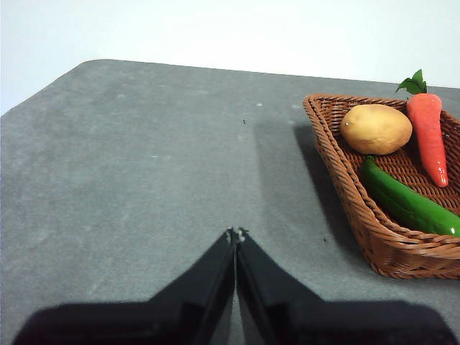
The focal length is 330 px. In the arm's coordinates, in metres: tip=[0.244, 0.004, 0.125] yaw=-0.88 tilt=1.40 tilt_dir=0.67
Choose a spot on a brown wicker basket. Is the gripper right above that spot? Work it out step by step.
Brown wicker basket: at (373, 229)
Spot straight below the gripper: below the image
Gap right in the image ≈ 0.101 m
Gap up in the image ≈ 0.086 m
Image right, in the arm's axes = (cos(yaw), sin(yaw)) = (cos(-0.88), sin(-0.88)) = (0.637, -0.771)
Image up, in the arm's axes = (-sin(yaw), cos(yaw)) = (0.771, 0.637)
Move = gap right × image right + gap up × image up = 0.101 × (0.637, -0.771) + 0.086 × (0.771, 0.637) = (0.131, -0.023) m
Goal = tip + move = (0.244, 0.004) + (0.131, -0.023) = (0.375, -0.019) m
Distance to move = √(0.131² + (-0.023)²) = 0.133 m
Lined up (within 0.02 m)? 0.133 ≥ 0.02, so no
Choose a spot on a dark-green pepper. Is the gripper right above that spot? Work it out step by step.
Dark-green pepper: at (405, 202)
Spot straight below the gripper: below the image
Gap right in the image ≈ 0.160 m
Gap up in the image ≈ 0.149 m
Image right, in the arm's axes = (cos(yaw), sin(yaw)) = (cos(-0.88), sin(-0.88)) = (0.637, -0.771)
Image up, in the arm's axes = (-sin(yaw), cos(yaw)) = (0.771, 0.637)
Move = gap right × image right + gap up × image up = 0.160 × (0.637, -0.771) + 0.149 × (0.771, 0.637) = (0.217, -0.028) m
Goal = tip + move = (0.244, 0.004) + (0.217, -0.028) = (0.461, -0.024) m
Distance to move = √(0.217² + (-0.028)²) = 0.219 m
Lined up (within 0.02 m)? 0.219 ≥ 0.02, so no
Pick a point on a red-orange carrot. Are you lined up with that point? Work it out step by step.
Red-orange carrot: at (428, 136)
Spot straight below the gripper: below the image
Gap right in the image ≈ 0.234 m
Gap up in the image ≈ 0.264 m
Image right, in the arm's axes = (cos(yaw), sin(yaw)) = (cos(-0.88), sin(-0.88)) = (0.637, -0.771)
Image up, in the arm's axes = (-sin(yaw), cos(yaw)) = (0.771, 0.637)
Move = gap right × image right + gap up × image up = 0.234 × (0.637, -0.771) + 0.264 × (0.771, 0.637) = (0.353, -0.012) m
Goal = tip + move = (0.244, 0.004) + (0.353, -0.012) = (0.597, -0.008) m
Distance to move = √(0.353² + (-0.012)²) = 0.353 m
Lined up (within 0.02 m)? 0.353 ≥ 0.02, so no
